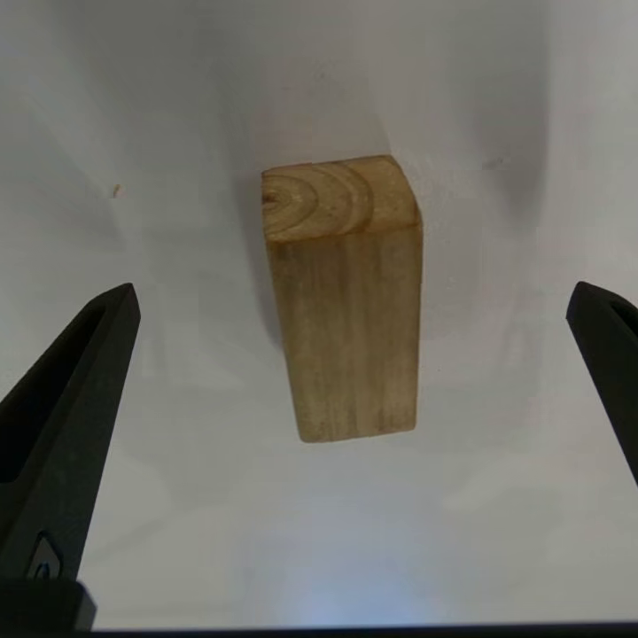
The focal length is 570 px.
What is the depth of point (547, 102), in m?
0.12
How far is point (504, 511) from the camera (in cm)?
23.2
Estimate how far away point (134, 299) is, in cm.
11.9
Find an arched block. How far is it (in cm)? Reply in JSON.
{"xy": [347, 300], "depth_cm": 11.3}
